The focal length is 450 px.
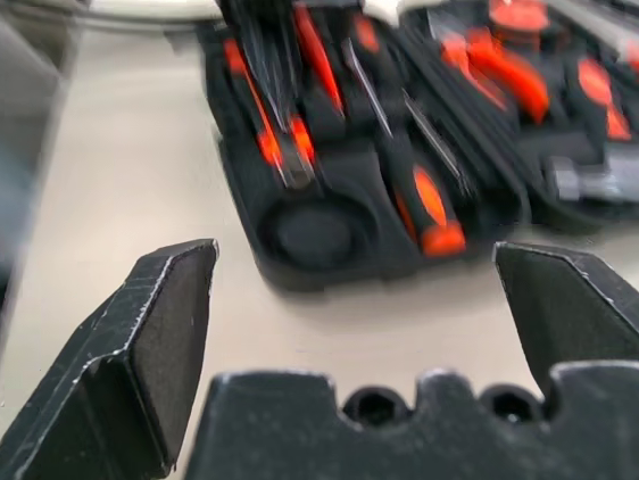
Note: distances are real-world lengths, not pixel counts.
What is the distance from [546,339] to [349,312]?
0.423 ft

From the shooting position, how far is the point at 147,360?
0.062 meters

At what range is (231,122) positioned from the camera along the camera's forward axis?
0.250 m

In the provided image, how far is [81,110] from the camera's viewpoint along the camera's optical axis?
0.296 m

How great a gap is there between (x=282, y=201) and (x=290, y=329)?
0.063m

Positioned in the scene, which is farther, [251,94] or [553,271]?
[251,94]

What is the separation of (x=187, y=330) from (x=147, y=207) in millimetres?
183

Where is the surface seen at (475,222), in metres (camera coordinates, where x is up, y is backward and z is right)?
(0.009, -0.226, 0.079)

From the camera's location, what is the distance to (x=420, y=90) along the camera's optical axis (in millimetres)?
285

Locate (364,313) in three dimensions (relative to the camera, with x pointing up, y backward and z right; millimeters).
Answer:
(-34, -208, 21)

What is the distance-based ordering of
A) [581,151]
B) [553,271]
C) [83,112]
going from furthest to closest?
1. [83,112]
2. [581,151]
3. [553,271]

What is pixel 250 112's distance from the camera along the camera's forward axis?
26.3 centimetres

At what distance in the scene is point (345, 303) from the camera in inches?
8.30

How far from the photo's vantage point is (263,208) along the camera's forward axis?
218mm

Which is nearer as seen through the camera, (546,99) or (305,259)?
(305,259)

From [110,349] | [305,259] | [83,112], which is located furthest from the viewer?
[83,112]

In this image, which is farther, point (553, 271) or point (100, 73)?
point (100, 73)

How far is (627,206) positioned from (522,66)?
0.405 ft

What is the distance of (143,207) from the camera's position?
0.245 metres

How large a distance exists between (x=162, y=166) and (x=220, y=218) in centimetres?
5.5

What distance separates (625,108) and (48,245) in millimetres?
342

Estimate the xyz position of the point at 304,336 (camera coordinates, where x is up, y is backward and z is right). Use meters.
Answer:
(-0.042, -0.199, -0.007)

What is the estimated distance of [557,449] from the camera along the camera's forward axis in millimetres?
43
